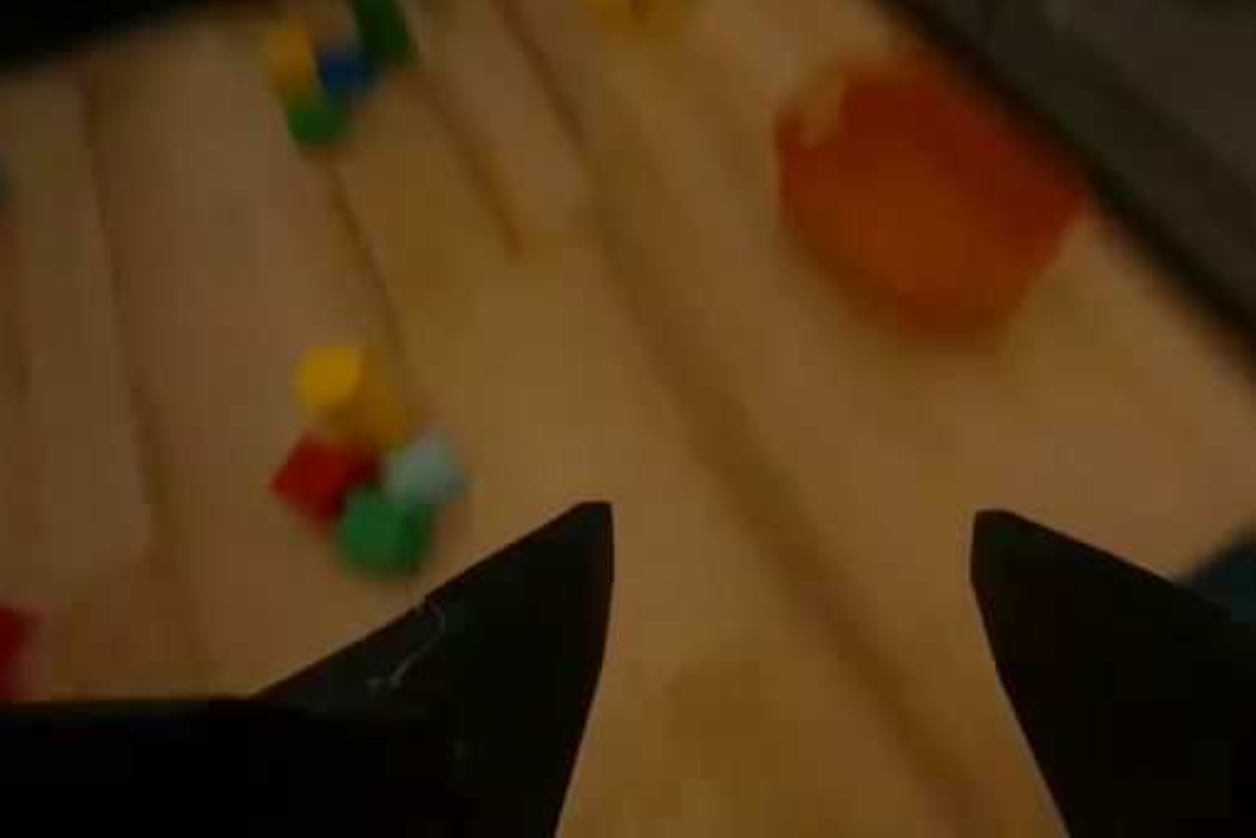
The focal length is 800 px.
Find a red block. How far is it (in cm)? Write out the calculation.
Pixel: (323, 470)
Edges: (302, 513), (345, 447)
Size in pixels = √((345 - 302)² + (513 - 447)²) = 79 px
Actual size ≈ 3.4 cm
Depth = focal length · actual size / size in pixels = 800 · 3.4 / 79 = 34.4 cm
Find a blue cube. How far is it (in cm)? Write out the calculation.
Pixel: (421, 470)
Edges: (390, 495), (453, 457)
Size in pixels = √((453 - 390)² + (495 - 457)²) = 74 px
Actual size ≈ 3.2 cm
Depth = focal length · actual size / size in pixels = 800 · 3.2 / 74 = 34.6 cm
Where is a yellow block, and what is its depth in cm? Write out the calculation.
Pixel: (352, 399)
Edges: (309, 354), (401, 446)
Size in pixels = √((401 - 309)² + (446 - 354)²) = 130 px
Actual size ≈ 5.8 cm
Depth = focal length · actual size / size in pixels = 800 · 5.8 / 130 = 35.7 cm
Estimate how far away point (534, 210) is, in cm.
46.7
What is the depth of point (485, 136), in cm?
49.9
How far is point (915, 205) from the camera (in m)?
0.452
